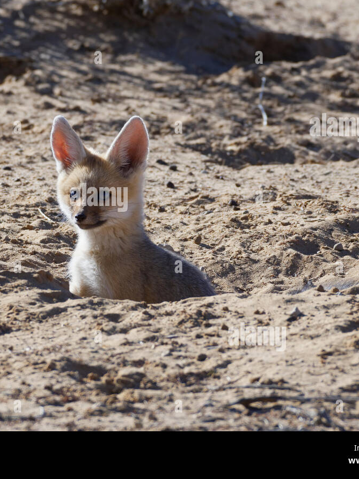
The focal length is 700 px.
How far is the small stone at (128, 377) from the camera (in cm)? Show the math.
Edges: (115, 377), (145, 377)
Physical size ≈ 15.2 cm
Size in the image = 145 - 115 = 30 px
Distance from the camera = focal length * physical size / size in the image = 700 * 15.2 / 30 = 354.7 cm
